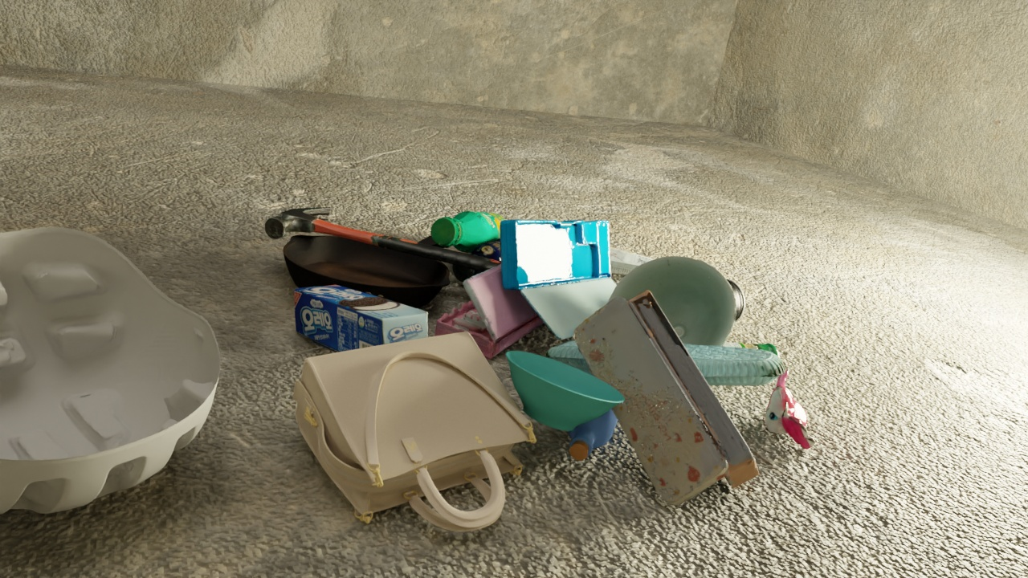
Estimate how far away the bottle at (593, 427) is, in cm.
76.0
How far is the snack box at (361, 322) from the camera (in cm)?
82.1
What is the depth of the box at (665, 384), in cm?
75.5
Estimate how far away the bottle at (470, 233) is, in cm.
119.7
